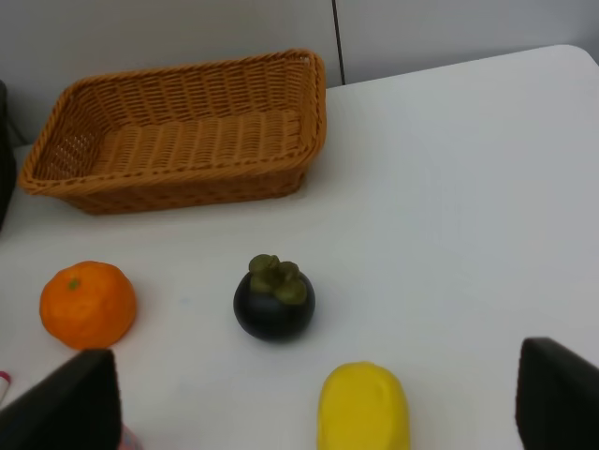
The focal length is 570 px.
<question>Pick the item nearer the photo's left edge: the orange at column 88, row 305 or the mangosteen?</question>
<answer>the orange</answer>
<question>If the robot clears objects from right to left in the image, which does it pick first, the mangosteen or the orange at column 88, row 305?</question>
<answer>the mangosteen</answer>
